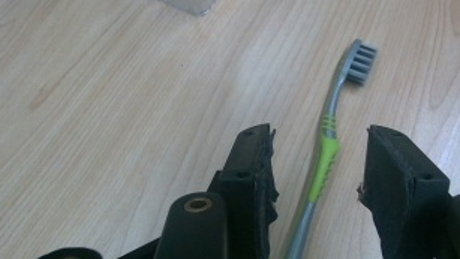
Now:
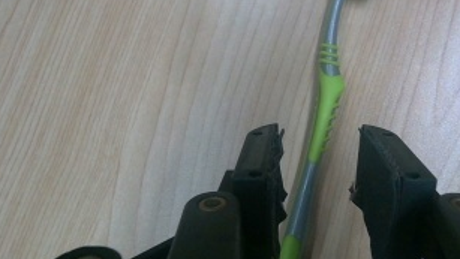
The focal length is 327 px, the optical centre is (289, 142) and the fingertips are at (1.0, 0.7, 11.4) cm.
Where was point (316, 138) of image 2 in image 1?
[315, 184]
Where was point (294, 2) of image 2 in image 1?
[305, 83]
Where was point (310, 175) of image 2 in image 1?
[309, 212]
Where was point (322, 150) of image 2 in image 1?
[319, 193]
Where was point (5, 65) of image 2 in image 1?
[59, 100]
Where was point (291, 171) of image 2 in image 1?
[291, 208]
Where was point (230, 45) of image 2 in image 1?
[251, 108]
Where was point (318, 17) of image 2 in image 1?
[322, 96]
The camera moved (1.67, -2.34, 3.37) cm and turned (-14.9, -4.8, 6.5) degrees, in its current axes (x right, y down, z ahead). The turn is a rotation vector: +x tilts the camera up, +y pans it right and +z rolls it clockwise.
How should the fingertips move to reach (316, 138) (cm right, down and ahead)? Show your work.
In image 1: (315, 184)
Lens distortion: small
With the camera's turn undone = (315, 184) rotated by (14.9, 4.8, -6.5) degrees = (343, 94)
Parallax in y = 94 - 138 = -44 px
Pixels from centre = 94 - 142 = -48 px
Depth = (focal length * move down - pixels from centre * move ahead) / parallax = (327 * (-2.34) - (-48) * 3.37) / (-44) = (-765.18 - (-161.76)) / (-44) = -603.42 / (-44) = 13.7 cm
Right of the camera = (x - centre x) * depth / focal length = (316 - 289) * 13.7 / 327 = 1.1 cm
Down from the camera = (y - centre y) * depth / focal length = (138 - 142) * 13.7 / 327 = -0.2 cm
From the fingertips = (right, down, depth) - fingertips = (1.1, -0.2, 13.7) - (1.0, 0.7, 11.4) = (0.1, -0.9, 2.3) cm
Between the fingers? no
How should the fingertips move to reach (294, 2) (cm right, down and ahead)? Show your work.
In image 1: (305, 83)
Lens distortion: small
With the camera's turn undone = (305, 83) rotated by (14.9, 4.8, -6.5) degrees = (323, -15)
Parallax in x = 323 - 294 = 29 px
Pixels from centre = 323 - 289 = 34 px
Depth = (focal length * move right - pixels from centre * move ahead) / parallax = (327 * 1.67 - 34 * 3.37) / 29 = (546.09 - 114.58) / 29 = 431.51 / 29 = 14.9 cm
Right of the camera = (x - centre x) * depth / focal length = (294 - 289) * 14.9 / 327 = 0.2 cm
Down from the camera = (y - centre y) * depth / focal length = (2 - 142) * 14.9 / 327 = -6.4 cm
From the fingertips = (right, down, depth) - fingertips = (0.2, -6.4, 14.9) - (1.0, 0.7, 11.4) = (-0.8, -7.1, 3.5) cm
Between the fingers? no
